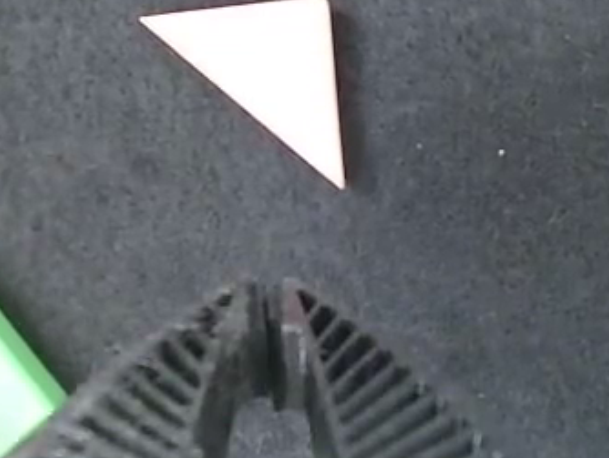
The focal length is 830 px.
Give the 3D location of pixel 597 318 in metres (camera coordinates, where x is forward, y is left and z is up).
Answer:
(0.157, -0.056, -0.017)

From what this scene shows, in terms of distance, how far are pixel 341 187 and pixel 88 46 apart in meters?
0.058

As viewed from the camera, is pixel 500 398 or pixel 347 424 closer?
pixel 347 424

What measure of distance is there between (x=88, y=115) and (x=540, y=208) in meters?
0.091

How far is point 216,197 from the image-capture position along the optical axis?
0.164m

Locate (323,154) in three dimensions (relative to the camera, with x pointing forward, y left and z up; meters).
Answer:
(0.160, -0.004, 0.015)

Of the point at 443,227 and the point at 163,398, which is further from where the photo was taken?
the point at 443,227

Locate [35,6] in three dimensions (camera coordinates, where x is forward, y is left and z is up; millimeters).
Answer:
(167, 54, 45)

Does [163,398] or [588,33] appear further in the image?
[588,33]

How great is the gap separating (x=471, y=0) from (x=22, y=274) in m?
0.104

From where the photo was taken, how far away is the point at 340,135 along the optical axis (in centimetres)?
16.1

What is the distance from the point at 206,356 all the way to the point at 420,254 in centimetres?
6.3

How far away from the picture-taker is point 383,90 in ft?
0.524

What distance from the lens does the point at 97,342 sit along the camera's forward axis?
0.168 m

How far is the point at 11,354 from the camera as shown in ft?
0.526

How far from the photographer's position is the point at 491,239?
158 mm

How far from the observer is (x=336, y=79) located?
0.161 metres

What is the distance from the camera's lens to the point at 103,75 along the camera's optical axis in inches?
6.53

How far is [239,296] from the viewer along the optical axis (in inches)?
4.88

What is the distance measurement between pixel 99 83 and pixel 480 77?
7.5cm

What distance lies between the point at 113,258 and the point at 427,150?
6.6 centimetres
